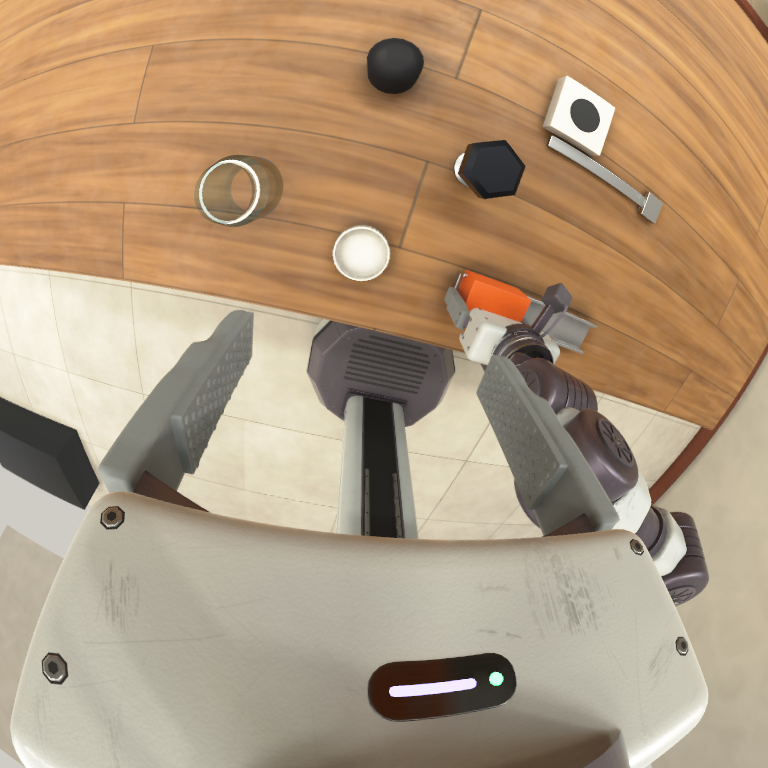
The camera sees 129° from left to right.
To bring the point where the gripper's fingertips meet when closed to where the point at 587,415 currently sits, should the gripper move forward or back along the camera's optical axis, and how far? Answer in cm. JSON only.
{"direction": "forward", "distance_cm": 7.0}

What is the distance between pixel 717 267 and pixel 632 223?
0.295 m

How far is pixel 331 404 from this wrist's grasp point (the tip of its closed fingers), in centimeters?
111.5

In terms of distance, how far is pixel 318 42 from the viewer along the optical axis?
0.273 m

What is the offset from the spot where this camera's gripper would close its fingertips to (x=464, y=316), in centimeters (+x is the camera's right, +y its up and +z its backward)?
(10.0, 6.8, -24.6)

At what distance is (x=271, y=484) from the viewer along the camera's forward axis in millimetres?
1888

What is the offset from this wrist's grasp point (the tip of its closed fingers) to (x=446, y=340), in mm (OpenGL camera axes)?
(105, 57, -390)

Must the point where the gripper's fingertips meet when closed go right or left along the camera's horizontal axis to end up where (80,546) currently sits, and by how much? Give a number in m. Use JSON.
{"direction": "left", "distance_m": 0.038}

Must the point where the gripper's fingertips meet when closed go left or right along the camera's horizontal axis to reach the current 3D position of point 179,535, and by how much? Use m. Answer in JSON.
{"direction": "left", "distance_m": 0.024}

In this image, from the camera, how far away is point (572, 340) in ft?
1.705

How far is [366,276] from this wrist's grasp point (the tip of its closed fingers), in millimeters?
350

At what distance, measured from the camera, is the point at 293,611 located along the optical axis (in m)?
0.034

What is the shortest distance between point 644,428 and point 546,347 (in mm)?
2160

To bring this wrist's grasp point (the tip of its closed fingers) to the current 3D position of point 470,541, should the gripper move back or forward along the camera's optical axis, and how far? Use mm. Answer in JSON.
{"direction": "back", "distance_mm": 94}

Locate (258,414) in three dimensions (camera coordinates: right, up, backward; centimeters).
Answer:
(-61.3, -14.9, -158.0)

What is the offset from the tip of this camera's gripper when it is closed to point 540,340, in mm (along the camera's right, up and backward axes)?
(173, 34, -192)

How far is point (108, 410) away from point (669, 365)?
247.3cm

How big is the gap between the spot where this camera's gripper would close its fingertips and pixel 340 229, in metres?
0.352

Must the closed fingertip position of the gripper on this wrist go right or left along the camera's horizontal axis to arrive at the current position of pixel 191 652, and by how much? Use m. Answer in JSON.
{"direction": "left", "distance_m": 0.017}

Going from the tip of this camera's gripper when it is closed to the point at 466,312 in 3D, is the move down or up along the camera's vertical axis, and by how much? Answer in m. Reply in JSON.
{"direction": "up", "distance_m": 0.072}
